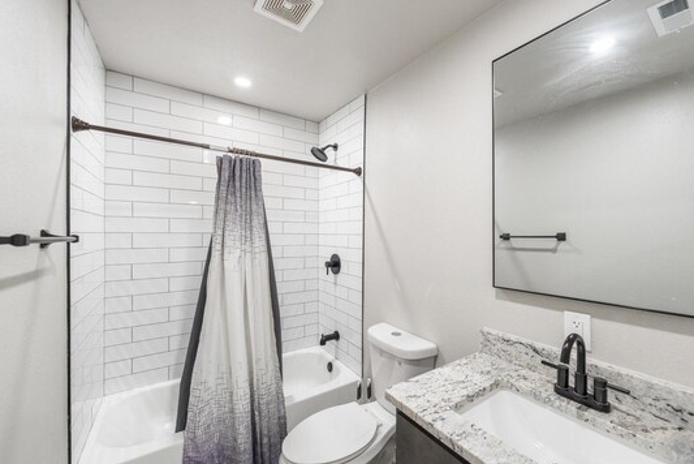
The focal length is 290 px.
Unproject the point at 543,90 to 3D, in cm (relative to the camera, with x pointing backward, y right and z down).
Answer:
(-105, 75, -53)

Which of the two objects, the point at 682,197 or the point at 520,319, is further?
the point at 520,319

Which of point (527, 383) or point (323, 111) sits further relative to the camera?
point (323, 111)

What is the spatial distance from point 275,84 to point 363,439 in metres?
2.10

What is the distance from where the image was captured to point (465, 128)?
1342mm

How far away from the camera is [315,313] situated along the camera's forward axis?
8.56ft

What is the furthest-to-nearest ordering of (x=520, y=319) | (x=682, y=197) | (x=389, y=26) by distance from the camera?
(x=389, y=26), (x=520, y=319), (x=682, y=197)

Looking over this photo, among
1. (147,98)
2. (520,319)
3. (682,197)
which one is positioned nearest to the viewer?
(682,197)

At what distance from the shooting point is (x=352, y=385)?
78.8 inches

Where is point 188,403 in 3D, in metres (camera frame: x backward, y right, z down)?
(-1.63, -0.84, 0.92)

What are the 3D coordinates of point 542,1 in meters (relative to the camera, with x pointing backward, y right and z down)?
(-1.07, 0.75, -0.88)

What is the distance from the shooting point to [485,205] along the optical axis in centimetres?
125

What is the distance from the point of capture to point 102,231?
1872mm

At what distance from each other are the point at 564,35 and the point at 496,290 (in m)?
0.98

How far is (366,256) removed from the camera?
6.60 feet

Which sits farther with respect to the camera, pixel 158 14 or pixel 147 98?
pixel 147 98

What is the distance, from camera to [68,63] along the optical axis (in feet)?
4.19

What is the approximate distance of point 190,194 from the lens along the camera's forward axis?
7.07 ft

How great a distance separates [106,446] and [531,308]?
214cm

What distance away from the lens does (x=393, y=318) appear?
1.74 metres

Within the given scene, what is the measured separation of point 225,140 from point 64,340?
1.54 meters

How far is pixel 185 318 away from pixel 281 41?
1.86 m

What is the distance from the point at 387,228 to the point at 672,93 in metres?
1.31
